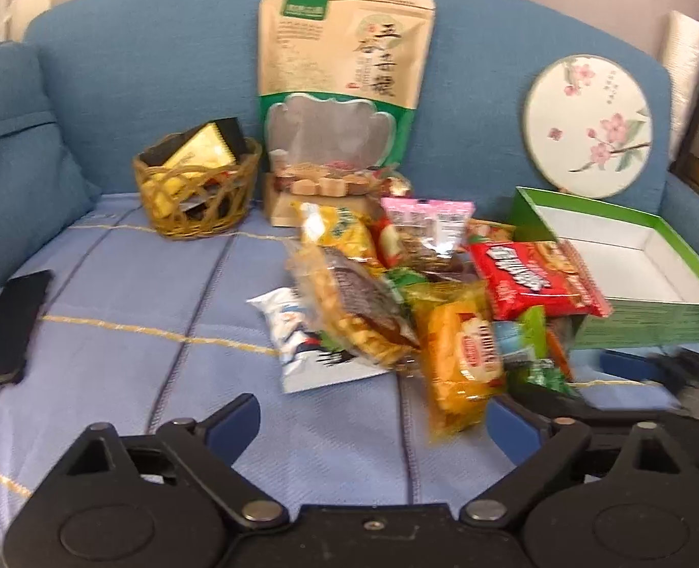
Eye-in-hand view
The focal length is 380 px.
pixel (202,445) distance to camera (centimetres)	8.0
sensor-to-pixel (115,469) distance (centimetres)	6.3
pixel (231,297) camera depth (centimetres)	31.0
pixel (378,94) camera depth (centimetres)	37.0
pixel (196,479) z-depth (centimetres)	6.6
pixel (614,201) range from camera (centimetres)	44.9
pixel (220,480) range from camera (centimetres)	6.6
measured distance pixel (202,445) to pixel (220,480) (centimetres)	1.7
